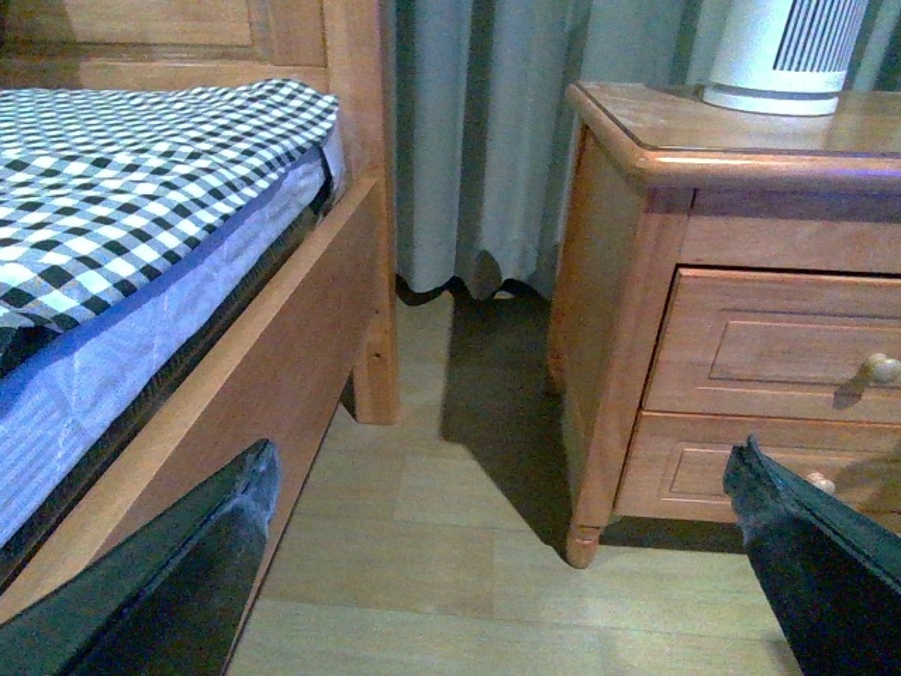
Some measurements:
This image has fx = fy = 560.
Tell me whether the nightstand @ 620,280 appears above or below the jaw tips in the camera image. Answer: Above.
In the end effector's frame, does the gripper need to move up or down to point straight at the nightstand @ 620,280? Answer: Down.
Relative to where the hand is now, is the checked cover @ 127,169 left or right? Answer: Left.
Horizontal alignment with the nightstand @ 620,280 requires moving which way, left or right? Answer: Right.
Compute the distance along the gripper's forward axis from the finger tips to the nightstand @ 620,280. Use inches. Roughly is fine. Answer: 14 inches.
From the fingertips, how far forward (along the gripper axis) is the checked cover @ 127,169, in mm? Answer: 277 millimetres.
